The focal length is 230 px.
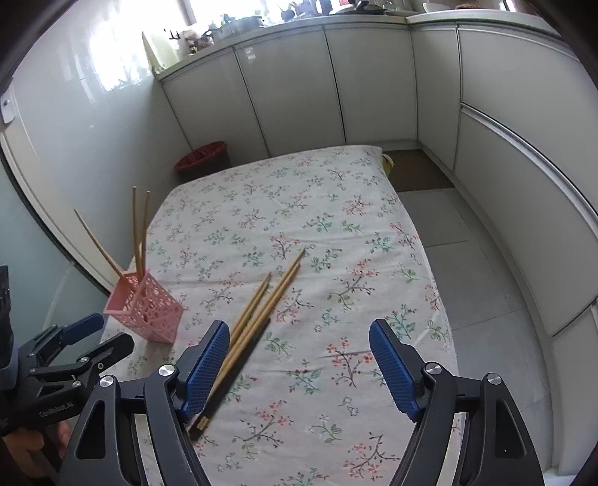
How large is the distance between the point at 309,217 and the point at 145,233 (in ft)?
0.877

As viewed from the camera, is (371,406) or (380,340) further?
(371,406)

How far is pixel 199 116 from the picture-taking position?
88.8 centimetres

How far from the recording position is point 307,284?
0.316 meters

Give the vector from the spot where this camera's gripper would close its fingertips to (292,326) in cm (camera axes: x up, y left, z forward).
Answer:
(-4.3, 1.1, 15.0)

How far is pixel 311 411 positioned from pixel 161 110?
48.06 inches

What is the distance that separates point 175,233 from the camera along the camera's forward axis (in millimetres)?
474

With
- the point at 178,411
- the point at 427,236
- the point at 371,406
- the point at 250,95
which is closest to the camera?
the point at 178,411

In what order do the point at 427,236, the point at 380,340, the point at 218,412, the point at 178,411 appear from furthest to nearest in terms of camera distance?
1. the point at 427,236
2. the point at 218,412
3. the point at 380,340
4. the point at 178,411

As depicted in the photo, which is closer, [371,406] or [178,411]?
[178,411]

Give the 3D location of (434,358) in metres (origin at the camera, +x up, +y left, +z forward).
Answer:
(-0.106, -0.149, 0.208)

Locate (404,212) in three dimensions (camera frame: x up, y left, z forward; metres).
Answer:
(0.092, -0.191, 0.383)

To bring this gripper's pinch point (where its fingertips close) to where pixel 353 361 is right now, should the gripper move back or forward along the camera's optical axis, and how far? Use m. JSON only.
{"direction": "forward", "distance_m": 0.104}

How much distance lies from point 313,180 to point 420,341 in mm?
377

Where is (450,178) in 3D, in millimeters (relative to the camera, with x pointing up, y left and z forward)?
(387, -685, 839)

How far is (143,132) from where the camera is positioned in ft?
2.180

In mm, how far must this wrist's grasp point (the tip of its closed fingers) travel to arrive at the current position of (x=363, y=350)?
144

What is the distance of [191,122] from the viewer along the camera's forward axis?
907 mm

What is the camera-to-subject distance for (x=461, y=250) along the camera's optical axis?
0.634 meters

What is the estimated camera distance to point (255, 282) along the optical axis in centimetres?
34.2

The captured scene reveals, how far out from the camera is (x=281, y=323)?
286mm

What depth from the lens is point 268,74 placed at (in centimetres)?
75.9

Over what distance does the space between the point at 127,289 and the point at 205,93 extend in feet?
3.277

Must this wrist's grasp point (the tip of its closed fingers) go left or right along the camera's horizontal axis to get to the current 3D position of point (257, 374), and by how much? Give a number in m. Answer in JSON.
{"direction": "left", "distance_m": 0.052}

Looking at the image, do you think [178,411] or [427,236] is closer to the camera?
[178,411]

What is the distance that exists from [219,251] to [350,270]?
235 mm

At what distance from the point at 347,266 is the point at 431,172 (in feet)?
3.095
